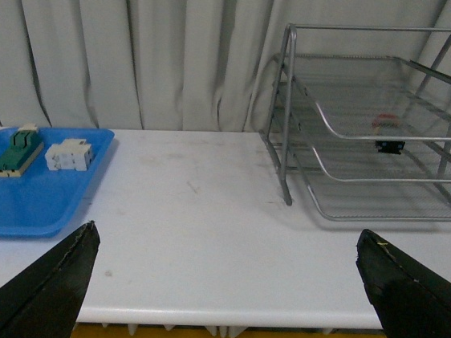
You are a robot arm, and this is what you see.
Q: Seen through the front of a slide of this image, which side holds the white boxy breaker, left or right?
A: Left.
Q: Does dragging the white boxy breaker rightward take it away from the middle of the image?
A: No.
